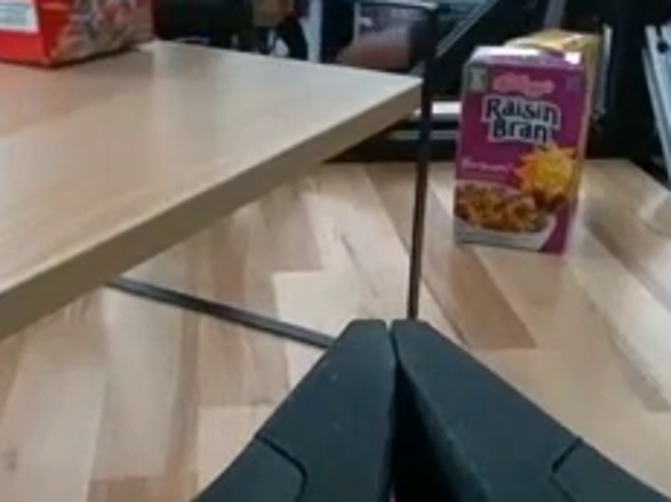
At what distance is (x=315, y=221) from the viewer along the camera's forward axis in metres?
0.65

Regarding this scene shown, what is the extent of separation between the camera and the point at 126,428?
0.42 metres

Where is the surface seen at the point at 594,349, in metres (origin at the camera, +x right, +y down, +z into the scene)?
(0.134, 0.051, 0.497)

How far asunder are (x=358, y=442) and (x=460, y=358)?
0.072ft

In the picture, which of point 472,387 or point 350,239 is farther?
point 350,239

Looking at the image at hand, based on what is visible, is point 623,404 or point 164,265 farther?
point 164,265

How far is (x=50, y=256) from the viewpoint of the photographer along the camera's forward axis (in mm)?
234

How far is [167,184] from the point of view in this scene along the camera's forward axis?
0.28m

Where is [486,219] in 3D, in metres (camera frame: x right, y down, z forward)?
(0.097, -0.021, 0.611)

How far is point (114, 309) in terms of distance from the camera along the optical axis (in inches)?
20.68

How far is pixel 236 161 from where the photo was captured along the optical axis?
30.8 centimetres

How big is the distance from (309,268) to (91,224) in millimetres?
330

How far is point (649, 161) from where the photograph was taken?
789mm

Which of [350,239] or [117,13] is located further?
[350,239]

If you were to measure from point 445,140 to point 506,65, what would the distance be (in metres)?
0.21

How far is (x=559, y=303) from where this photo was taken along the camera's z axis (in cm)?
54.7

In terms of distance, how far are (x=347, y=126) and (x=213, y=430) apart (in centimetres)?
15.3

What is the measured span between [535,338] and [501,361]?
0.104 ft

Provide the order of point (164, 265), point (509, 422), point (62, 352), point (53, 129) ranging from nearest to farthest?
point (509, 422)
point (53, 129)
point (62, 352)
point (164, 265)

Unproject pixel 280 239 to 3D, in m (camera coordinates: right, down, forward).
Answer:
(-0.037, -0.008, 0.623)

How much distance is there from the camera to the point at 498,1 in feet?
2.40

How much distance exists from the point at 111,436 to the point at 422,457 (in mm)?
351

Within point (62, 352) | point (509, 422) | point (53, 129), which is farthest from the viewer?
point (62, 352)
